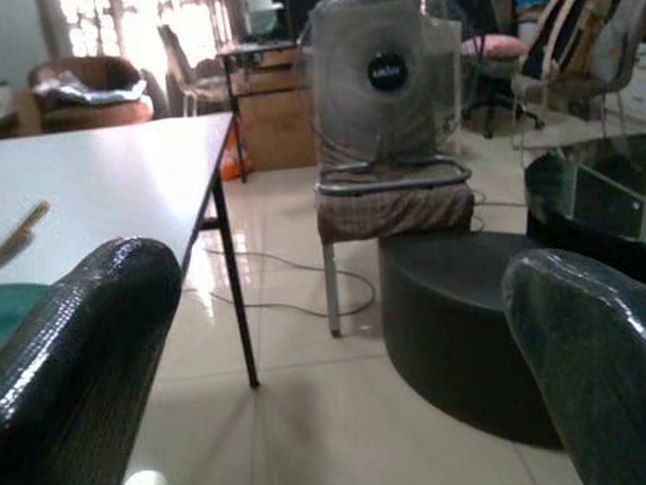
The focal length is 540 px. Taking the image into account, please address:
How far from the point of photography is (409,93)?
1.302m

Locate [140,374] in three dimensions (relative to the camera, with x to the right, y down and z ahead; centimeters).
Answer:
(-2.7, 2.0, 8.1)

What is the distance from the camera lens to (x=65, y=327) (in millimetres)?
67

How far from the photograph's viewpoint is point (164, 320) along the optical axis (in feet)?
0.327

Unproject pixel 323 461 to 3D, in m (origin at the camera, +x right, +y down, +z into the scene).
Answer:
(0.001, 0.433, 1.100)

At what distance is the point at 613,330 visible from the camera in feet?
0.246

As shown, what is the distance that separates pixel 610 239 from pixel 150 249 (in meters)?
1.079

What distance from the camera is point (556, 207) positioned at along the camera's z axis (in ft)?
3.797

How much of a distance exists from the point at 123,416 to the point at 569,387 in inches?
2.58

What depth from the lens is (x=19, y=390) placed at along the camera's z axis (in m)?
0.060

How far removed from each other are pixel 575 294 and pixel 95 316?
68 mm

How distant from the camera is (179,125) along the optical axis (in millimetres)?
1038

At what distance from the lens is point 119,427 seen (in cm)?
7.0

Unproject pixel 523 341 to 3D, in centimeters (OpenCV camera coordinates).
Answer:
(3.7, 1.8, 10.3)

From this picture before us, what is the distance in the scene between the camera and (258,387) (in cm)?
132.6

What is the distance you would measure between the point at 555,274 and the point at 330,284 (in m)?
1.345

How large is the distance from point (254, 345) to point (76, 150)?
2.470 feet
